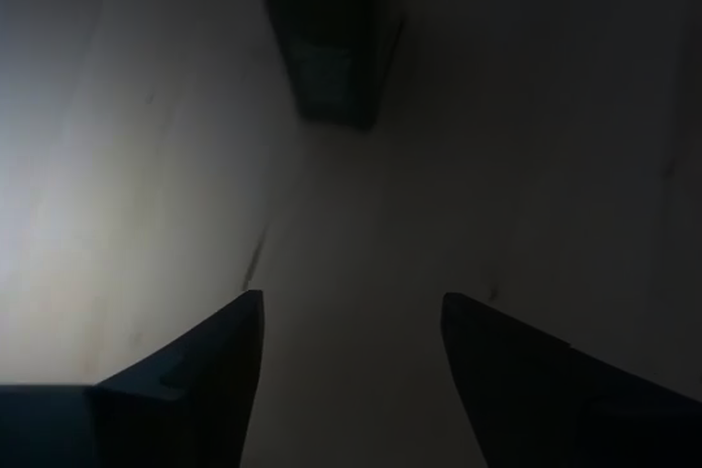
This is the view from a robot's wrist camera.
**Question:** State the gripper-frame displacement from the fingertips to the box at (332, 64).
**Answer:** 0.2 cm to the left, then 6.1 cm up, then 3.9 cm forward.

